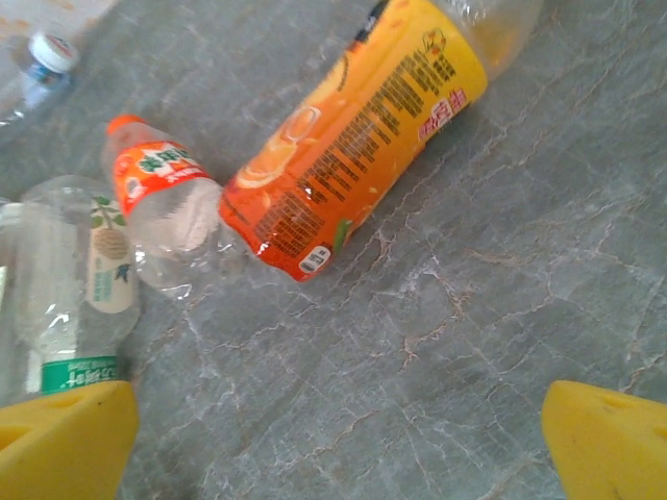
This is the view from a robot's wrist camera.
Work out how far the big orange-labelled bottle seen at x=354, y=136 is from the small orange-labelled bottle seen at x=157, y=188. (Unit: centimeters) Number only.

11.7

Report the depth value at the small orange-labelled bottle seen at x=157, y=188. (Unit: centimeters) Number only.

21.9

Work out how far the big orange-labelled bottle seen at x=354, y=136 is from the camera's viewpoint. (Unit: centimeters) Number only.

16.7

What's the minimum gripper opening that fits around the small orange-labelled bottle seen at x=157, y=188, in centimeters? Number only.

5.0

